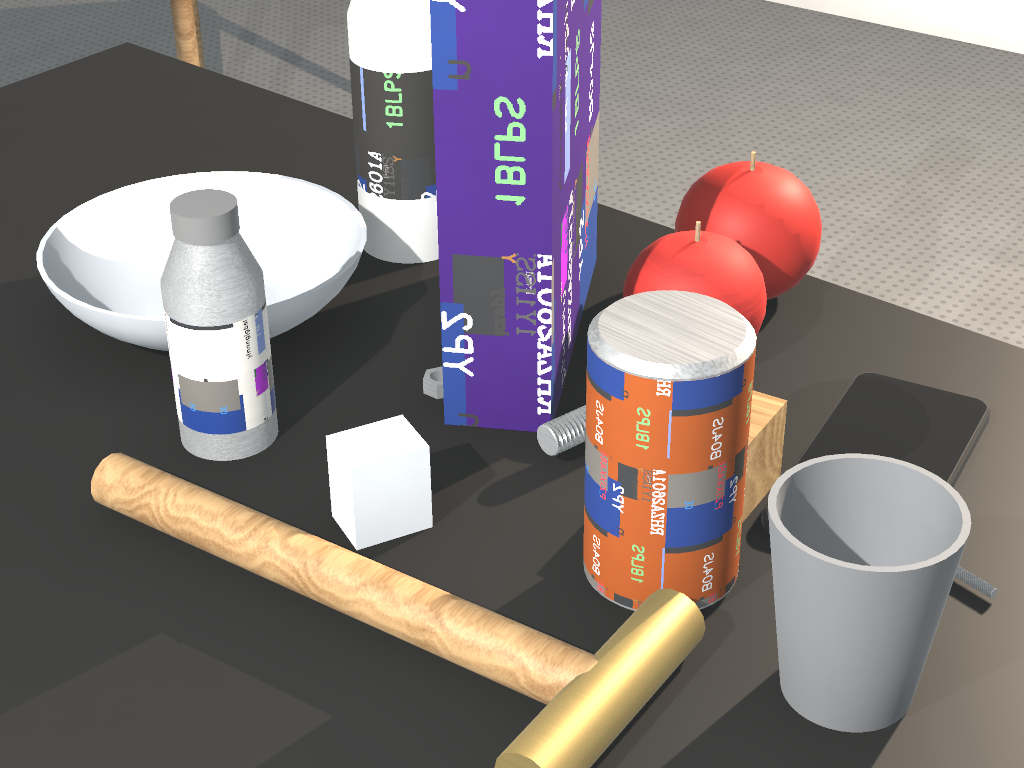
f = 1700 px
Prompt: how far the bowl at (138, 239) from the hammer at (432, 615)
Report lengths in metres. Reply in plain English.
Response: About 0.380 m.

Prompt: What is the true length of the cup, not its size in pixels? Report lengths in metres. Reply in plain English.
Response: It's 0.104 m long.

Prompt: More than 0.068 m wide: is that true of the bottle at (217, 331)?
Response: No

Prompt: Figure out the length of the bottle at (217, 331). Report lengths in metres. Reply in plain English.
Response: I make the bottle at (217, 331) about 0.129 m.

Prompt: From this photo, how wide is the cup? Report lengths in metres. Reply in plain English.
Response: 0.063 m wide.

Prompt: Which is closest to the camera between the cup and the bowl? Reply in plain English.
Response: The cup is closer.

